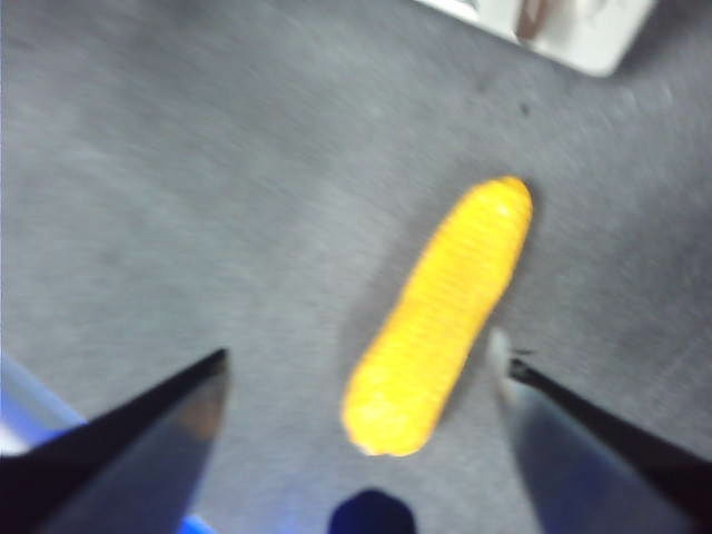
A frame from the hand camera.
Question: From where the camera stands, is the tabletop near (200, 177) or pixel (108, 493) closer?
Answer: That's pixel (108, 493).

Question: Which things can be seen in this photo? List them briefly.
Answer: Yellow corn cob, grey surface, dark gripper fingers, blue-edged object, part of a whitish object

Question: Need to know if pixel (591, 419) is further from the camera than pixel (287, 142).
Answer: No.

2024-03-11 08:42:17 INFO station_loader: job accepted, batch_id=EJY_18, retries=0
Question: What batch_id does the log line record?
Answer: EJY_18

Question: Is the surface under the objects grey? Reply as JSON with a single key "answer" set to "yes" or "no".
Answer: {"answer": "yes"}

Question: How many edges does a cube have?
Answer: 12 edges

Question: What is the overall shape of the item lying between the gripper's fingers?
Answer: Long and rounded, tapering at one end

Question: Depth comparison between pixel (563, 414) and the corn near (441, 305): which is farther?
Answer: The corn near (441, 305) is the farther one.

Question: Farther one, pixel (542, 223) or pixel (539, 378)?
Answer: I'd go with pixel (542, 223).

